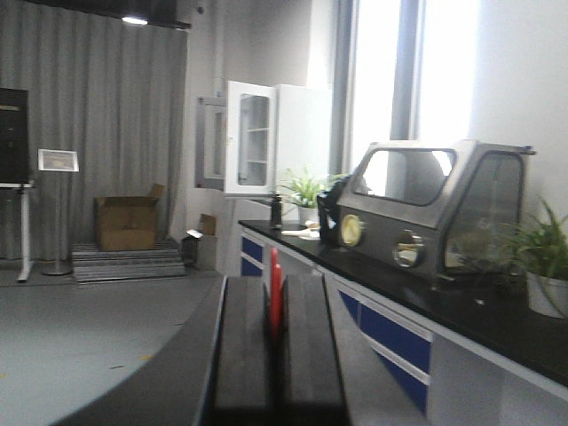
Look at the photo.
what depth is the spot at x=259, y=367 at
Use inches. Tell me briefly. The z-distance from the camera to the spot at x=259, y=367 is 3.2 in.
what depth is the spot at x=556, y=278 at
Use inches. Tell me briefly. The z-distance from the camera to the spot at x=556, y=278 is 52.7 in.
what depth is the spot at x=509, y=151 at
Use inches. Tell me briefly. The z-distance from the camera to the spot at x=509, y=151 is 63.7 in.
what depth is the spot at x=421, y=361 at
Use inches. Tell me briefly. The z-distance from the camera to the spot at x=421, y=361 is 56.5 in.
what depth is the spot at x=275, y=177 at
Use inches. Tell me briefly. The z-distance from the camera to the spot at x=275, y=177 is 124.1 in.
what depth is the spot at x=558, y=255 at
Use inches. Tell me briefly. The z-distance from the camera to the spot at x=558, y=255 is 52.6 in.
